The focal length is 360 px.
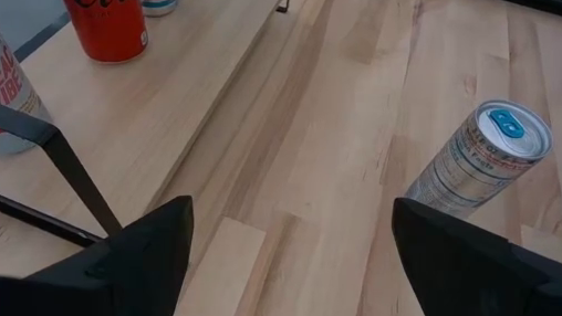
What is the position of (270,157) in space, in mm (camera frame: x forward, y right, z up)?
(376, -11, 1)

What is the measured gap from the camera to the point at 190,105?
0.343 metres

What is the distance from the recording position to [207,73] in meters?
0.370

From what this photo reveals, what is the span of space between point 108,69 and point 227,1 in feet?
0.575

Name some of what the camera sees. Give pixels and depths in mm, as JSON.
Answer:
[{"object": "red can", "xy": [107, 8], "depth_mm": 310}]

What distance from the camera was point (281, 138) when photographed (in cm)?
39.1

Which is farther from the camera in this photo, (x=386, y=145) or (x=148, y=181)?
(x=386, y=145)

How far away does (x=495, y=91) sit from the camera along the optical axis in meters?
0.480

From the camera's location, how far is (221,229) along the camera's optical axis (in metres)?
0.325

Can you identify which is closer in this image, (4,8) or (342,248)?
(342,248)

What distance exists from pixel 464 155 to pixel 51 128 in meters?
0.258

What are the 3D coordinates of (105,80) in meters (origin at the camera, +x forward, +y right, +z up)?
(0.348, -0.174, 0.077)

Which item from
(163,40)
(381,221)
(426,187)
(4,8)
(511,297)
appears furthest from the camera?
(4,8)

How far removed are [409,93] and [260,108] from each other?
194 mm

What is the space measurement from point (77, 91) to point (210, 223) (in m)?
0.181

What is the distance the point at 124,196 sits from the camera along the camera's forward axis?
11.12 inches

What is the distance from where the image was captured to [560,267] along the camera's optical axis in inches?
2.65

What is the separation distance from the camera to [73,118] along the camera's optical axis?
31.8 cm
